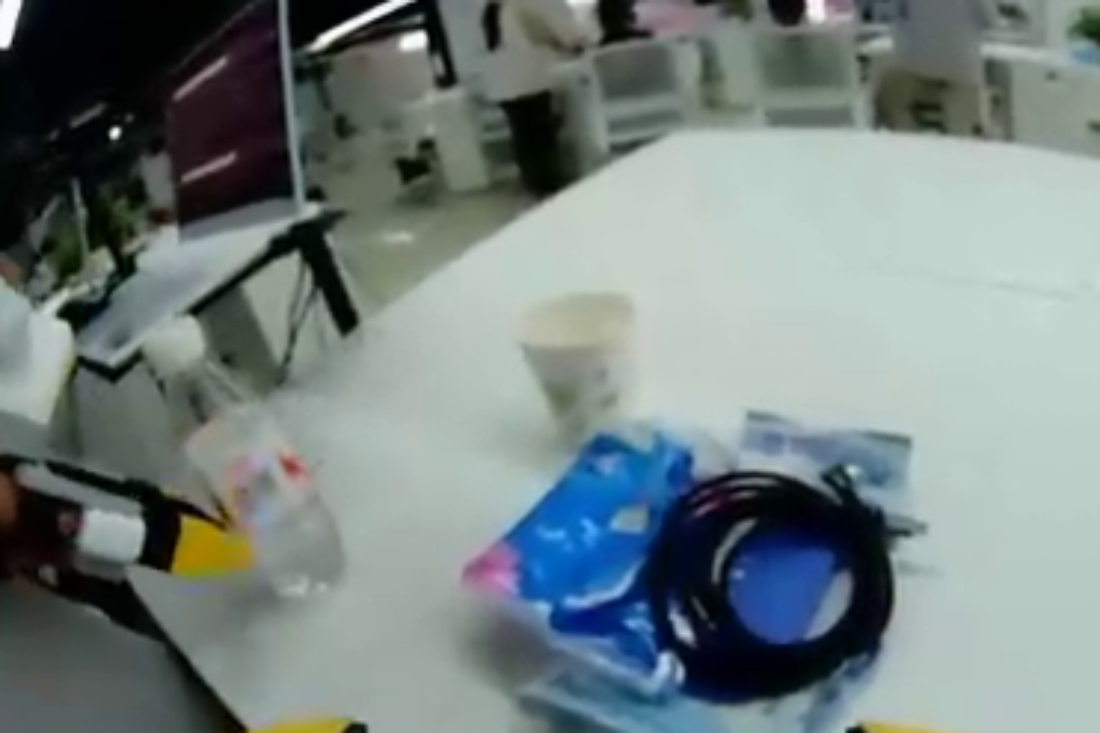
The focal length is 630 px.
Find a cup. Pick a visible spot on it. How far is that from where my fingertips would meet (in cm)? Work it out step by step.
Where the fingertips would meet: pixel (641, 684), depth ≈ 12.8 cm
Cup: pixel (591, 372), depth ≈ 35.7 cm
Forward = object depth - fingertip depth = 35.7 - 12.8 = 22.9 cm
Right of the fingertips ≈ -1.0 cm
Down from the fingertips ≈ -8.8 cm
Straight-line distance = √(forward² + right² + down²) = √(22.9² + (-1.0)² + (-8.8)²) = 24.6 cm
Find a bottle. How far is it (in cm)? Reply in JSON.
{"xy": [226, 431], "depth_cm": 28.8}
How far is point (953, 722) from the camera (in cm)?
20.4
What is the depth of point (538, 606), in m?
0.250
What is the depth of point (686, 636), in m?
0.253
